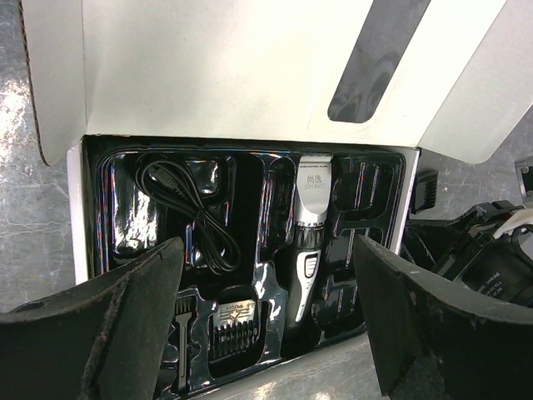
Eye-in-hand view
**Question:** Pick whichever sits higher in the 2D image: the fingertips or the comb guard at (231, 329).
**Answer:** The fingertips.

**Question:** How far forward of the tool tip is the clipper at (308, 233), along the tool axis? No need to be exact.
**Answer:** 7 cm.

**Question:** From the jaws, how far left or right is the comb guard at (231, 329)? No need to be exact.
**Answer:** Left 3 cm.

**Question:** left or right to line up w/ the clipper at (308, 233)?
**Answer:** Right.

